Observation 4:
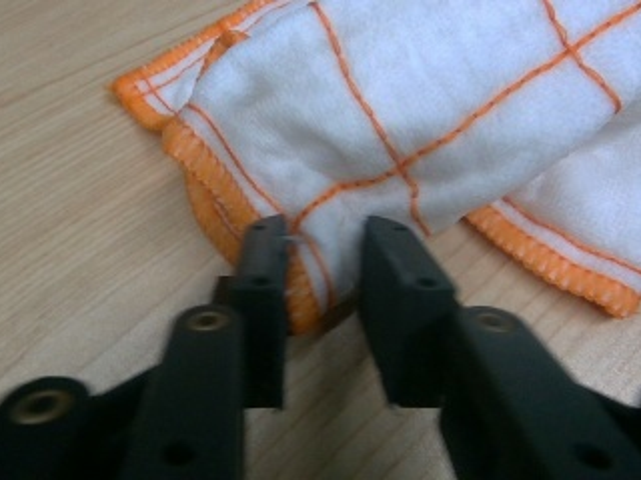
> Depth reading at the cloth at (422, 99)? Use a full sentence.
The z-distance from the camera to the cloth at (422, 99) is 9.2 cm.
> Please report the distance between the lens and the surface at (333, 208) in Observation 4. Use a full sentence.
Along the camera's viewing axis, the surface at (333, 208) in Observation 4 is 9.6 cm out.
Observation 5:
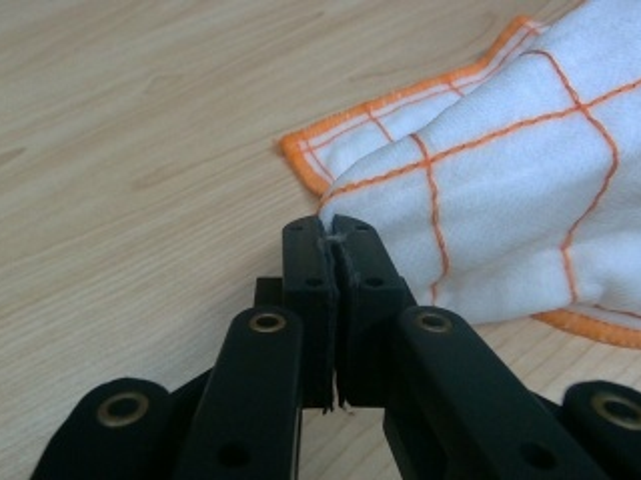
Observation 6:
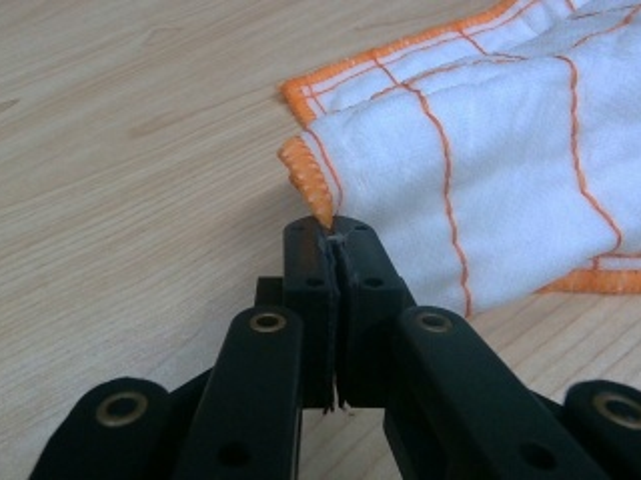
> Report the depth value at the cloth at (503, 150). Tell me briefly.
The cloth at (503, 150) is at a depth of 12.2 cm.
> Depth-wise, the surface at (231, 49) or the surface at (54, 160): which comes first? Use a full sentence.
Checking the surface at (231, 49) against the surface at (54, 160), the one with less depth is the surface at (54, 160).
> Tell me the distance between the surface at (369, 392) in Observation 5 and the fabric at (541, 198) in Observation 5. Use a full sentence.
The actual distance between the surface at (369, 392) in Observation 5 and the fabric at (541, 198) in Observation 5 is close to 6.2 cm.
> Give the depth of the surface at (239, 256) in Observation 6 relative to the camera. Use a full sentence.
The distance between the camera and the surface at (239, 256) in Observation 6 comes out to 14.4 cm.
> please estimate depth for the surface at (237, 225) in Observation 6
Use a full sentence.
In camera coordinates, the surface at (237, 225) in Observation 6 has a depth of 15.1 cm.
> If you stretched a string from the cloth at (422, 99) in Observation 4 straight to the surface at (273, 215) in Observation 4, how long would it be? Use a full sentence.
From the cloth at (422, 99) in Observation 4 to the surface at (273, 215) in Observation 4 it is 4.0 cm.
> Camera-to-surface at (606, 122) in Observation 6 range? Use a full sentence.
The surface at (606, 122) in Observation 6 is at a depth of 13.6 cm.
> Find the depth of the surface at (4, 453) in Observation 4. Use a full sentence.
The surface at (4, 453) in Observation 4 appears at a camera distance of 4.8 cm.
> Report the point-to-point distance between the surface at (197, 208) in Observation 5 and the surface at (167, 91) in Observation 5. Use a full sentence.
The estimated distance from the surface at (167, 91) in Observation 5 to the surface at (197, 208) in Observation 5 is 8.0 cm.
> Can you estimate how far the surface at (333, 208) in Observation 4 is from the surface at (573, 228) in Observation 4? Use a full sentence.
The straight-line distance between the surface at (573, 228) in Observation 4 and the surface at (333, 208) in Observation 4 is 5.7 cm.
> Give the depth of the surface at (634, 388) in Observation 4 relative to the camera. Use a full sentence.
Relative to the camera, the surface at (634, 388) in Observation 4 sits at a depth of 10.3 cm.
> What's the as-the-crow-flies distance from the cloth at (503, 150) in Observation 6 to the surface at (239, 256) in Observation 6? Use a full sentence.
The real-world distance between the cloth at (503, 150) in Observation 6 and the surface at (239, 256) in Observation 6 is approximately 8.5 cm.
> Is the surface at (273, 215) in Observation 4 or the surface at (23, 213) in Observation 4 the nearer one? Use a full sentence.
Of the surface at (273, 215) in Observation 4 and the surface at (23, 213) in Observation 4, the shallower in depth is the surface at (273, 215) in Observation 4.
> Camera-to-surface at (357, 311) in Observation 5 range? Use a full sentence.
The surface at (357, 311) in Observation 5 lies at roughly 7.8 cm from the camera.
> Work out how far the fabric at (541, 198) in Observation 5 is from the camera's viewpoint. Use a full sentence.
The photo places the fabric at (541, 198) in Observation 5 at a depth of 10.5 cm.
